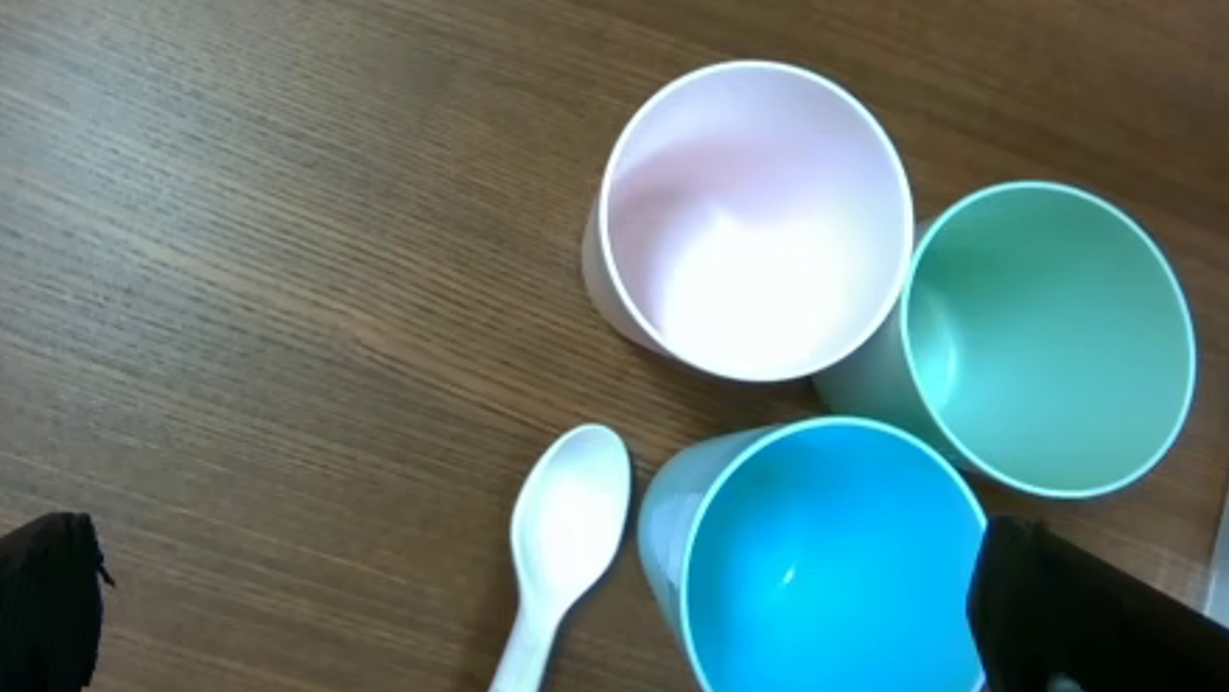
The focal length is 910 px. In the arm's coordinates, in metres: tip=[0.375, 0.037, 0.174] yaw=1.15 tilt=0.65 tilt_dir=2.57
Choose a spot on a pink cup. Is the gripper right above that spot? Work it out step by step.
Pink cup: pixel (748, 233)
Going straight down, the gripper lands at: (466, 457)
Error right in the picture ≈ 0.087 m
Error up in the picture ≈ 0.070 m
Picture right, in the arm's axes = (cos(yaw), sin(yaw)) = (cos(1.15), sin(1.15)) = (0.408, 0.913)
Picture up, in the arm's axes = (-sin(yaw), cos(yaw)) = (-0.913, 0.408)
Move = error right × picture right + error up × picture up = 0.087 × (0.408, 0.913) + 0.070 × (-0.913, 0.408) = (-0.028, 0.108) m
New position = tip + move = (0.375, 0.037) + (-0.028, 0.108) = (0.347, 0.145) m
Length of the move = √((-0.028)² + 0.108²) = 0.112 m
Lined up (within 0.02 m)? 0.112 ≥ 0.02, so no
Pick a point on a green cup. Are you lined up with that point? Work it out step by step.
Green cup: pixel (1023, 362)
Going straight down, the gripper lands at: (466, 457)
Error right in the picture ≈ 0.162 m
Error up in the picture ≈ 0.029 m
Picture right, in the arm's axes = (cos(yaw), sin(yaw)) = (cos(1.15), sin(1.15)) = (0.408, 0.913)
Picture up, in the arm's axes = (-sin(yaw), cos(yaw)) = (-0.913, 0.408)
Move = error right × picture right + error up × picture up = 0.162 × (0.408, 0.913) + 0.029 × (-0.913, 0.408) = (0.040, 0.160) m
New position = tip + move = (0.375, 0.037) + (0.040, 0.160) = (0.415, 0.197) m
Length of the move = √(0.040² + 0.160²) = 0.165 m
Lined up (within 0.02 m)? 0.165 ≥ 0.02, so no
